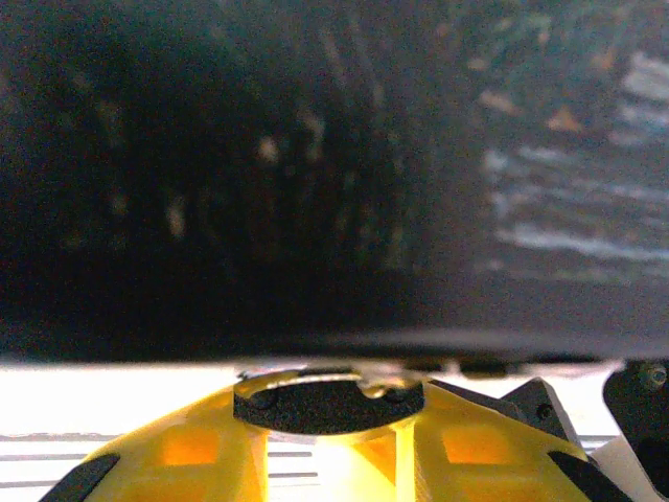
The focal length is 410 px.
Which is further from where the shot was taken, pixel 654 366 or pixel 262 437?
pixel 654 366

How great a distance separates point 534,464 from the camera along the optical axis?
0.060 m

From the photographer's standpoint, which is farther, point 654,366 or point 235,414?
point 654,366

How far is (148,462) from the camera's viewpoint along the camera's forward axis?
62mm

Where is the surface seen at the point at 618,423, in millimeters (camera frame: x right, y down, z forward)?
(92, 54, 130)

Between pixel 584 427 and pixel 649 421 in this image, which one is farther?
pixel 584 427

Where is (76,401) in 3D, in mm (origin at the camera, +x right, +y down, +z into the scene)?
(-154, 91, 248)

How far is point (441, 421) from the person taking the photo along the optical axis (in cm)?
7.3

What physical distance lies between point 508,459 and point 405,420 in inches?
0.70

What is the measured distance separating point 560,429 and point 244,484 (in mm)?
138

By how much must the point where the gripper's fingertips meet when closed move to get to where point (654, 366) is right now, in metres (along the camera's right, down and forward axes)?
(0.097, -0.001, 0.029)

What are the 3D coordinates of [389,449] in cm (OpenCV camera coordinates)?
(1.7, 5.4, 11.2)

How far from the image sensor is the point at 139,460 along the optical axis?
61 millimetres

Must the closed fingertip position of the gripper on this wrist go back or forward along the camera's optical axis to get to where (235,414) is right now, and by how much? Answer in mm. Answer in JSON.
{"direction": "back", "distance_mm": 18}

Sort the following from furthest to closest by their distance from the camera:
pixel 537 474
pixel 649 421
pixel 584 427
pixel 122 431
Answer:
1. pixel 584 427
2. pixel 122 431
3. pixel 649 421
4. pixel 537 474

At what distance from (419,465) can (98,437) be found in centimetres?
27.8

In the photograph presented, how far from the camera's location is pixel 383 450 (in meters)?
0.112

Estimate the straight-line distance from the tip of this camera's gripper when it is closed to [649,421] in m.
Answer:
0.099

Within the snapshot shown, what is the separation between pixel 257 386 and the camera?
73 mm

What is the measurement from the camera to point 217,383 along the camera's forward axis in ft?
0.881

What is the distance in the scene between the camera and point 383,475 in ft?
0.357

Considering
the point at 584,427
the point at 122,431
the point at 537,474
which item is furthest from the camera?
the point at 584,427

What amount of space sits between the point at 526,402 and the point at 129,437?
0.494 ft

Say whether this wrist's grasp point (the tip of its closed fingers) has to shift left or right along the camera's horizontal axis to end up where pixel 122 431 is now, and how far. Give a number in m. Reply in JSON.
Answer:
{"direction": "left", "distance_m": 0.139}

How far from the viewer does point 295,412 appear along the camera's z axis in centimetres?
7.3

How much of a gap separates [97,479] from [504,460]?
6.3 cm

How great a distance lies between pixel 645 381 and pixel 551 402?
4.2cm
